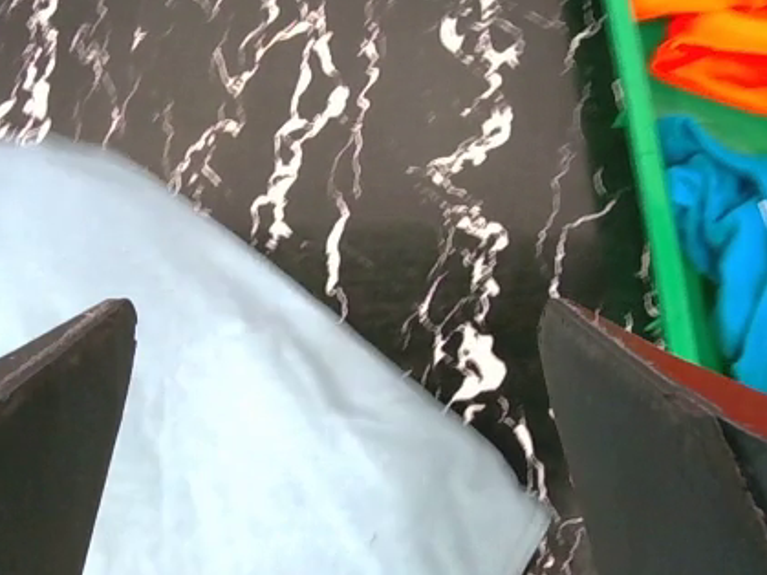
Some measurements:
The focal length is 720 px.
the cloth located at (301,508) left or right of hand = left
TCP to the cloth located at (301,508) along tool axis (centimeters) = 5.6
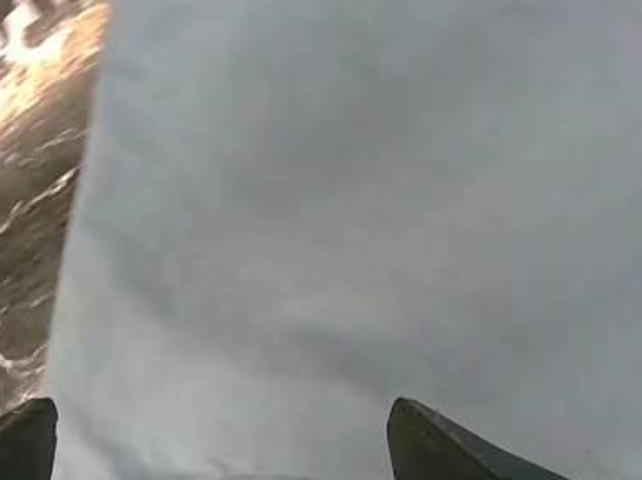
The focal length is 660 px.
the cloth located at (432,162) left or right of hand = right
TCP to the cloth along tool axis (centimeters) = 12.1
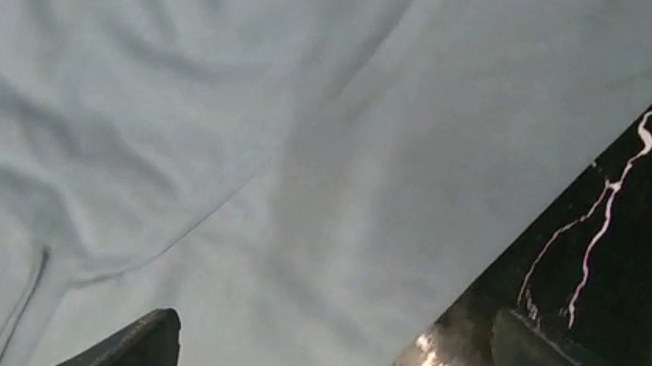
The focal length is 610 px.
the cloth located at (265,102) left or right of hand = left
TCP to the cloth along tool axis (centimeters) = 9.8
